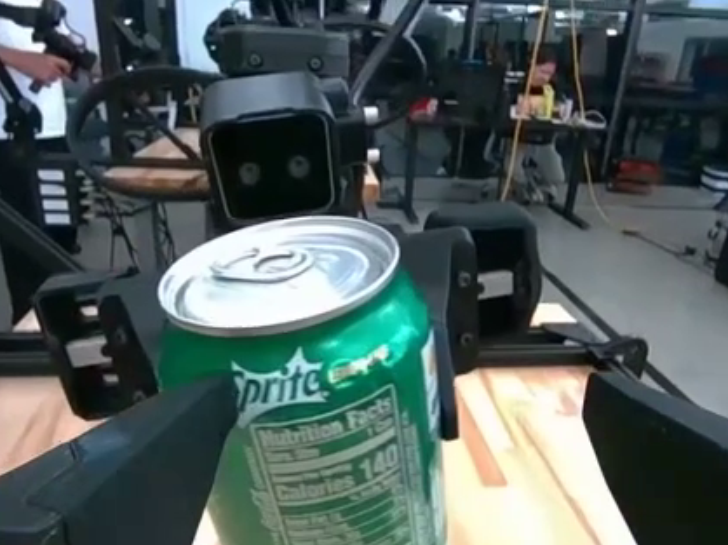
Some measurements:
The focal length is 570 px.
1. am I lined up on the green aluminium Sprite can at (x=291, y=302) to within 0.01m
Reply YES or NO.
NO
2. Along the approach direction, how far is the green aluminium Sprite can at (x=291, y=302) past the fingertips? Roughly is fine. Use a full sentence.
Ignoring sideways offset, the green aluminium Sprite can at (x=291, y=302) is ahead of the fingertips along the approach axis by 0.01m.
